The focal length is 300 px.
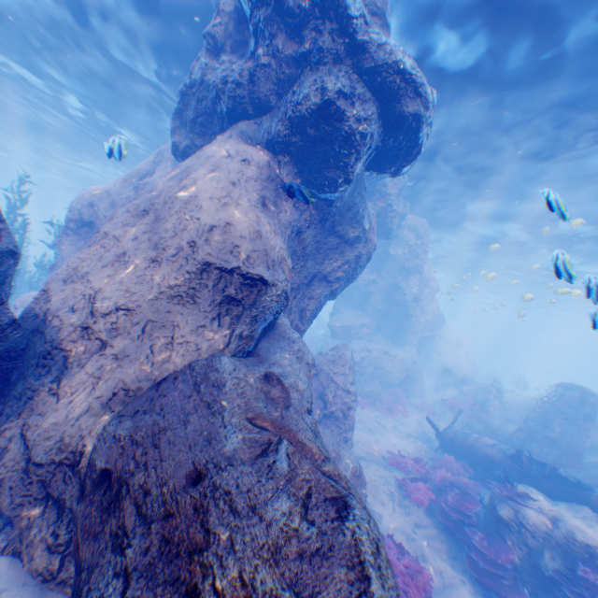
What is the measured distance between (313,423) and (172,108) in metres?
16.2

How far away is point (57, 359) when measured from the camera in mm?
4438

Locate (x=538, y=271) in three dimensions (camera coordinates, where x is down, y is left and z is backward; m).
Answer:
(-2.50, -21.75, -27.14)

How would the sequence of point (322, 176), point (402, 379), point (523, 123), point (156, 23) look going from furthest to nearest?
point (402, 379) → point (523, 123) → point (156, 23) → point (322, 176)

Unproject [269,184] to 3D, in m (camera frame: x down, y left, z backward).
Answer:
(-2.66, 0.69, -6.96)

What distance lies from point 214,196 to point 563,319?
6326cm

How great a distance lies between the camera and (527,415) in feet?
47.2

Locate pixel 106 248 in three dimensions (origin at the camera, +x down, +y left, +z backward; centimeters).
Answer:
(-94, 356, -552)

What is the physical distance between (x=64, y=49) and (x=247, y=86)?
1101 cm

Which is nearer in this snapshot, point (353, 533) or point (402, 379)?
point (353, 533)

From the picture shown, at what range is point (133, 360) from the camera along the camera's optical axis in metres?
4.41

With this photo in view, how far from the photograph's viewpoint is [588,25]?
284 inches

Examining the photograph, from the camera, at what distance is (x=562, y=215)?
390 centimetres

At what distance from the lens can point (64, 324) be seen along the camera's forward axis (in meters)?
4.64

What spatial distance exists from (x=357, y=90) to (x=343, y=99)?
422 mm

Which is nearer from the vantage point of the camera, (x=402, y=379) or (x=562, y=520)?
(x=562, y=520)

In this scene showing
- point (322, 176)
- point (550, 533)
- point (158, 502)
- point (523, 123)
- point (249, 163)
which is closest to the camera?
point (158, 502)

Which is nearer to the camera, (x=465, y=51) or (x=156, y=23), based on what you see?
(x=465, y=51)

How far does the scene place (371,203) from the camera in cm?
1530

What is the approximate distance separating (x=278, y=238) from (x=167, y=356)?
329 cm

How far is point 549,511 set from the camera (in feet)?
27.2

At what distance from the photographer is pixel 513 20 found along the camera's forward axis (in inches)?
293

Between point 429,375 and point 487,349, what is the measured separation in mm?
28394
